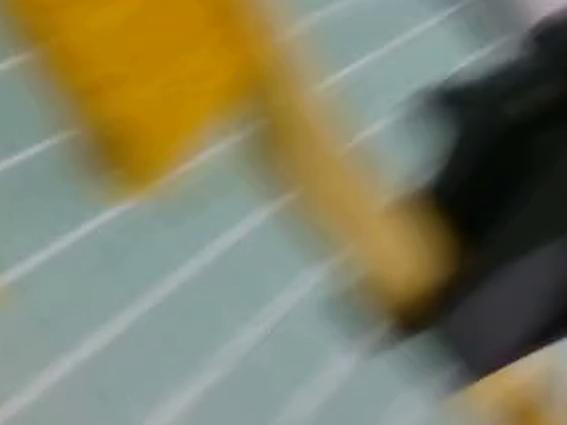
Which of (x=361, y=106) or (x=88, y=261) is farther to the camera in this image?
(x=361, y=106)

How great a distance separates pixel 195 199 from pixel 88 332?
0.102 metres

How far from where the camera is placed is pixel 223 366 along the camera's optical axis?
1.684 ft

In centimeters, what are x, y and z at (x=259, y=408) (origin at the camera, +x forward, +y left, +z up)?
(51.6, 1.0, -8.3)

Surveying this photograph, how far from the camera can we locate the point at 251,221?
57.1cm

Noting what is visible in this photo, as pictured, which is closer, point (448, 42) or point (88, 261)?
point (88, 261)

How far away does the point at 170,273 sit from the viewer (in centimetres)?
51.8

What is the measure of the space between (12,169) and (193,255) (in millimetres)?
93

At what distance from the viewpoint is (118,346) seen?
0.480m

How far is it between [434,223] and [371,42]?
0.414 meters

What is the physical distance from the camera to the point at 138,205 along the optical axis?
20.66 inches

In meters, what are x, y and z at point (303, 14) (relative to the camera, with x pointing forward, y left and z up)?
(0.696, -0.012, 0.116)

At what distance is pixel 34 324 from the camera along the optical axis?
1.502 feet

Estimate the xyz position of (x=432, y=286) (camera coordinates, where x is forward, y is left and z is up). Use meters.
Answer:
(0.320, -0.039, -0.019)

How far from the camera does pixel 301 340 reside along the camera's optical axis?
0.555 metres

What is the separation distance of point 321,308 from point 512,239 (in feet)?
0.868

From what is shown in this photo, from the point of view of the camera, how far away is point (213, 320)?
0.522m

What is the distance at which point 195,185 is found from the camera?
557 millimetres

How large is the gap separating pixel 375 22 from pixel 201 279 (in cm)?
28.0
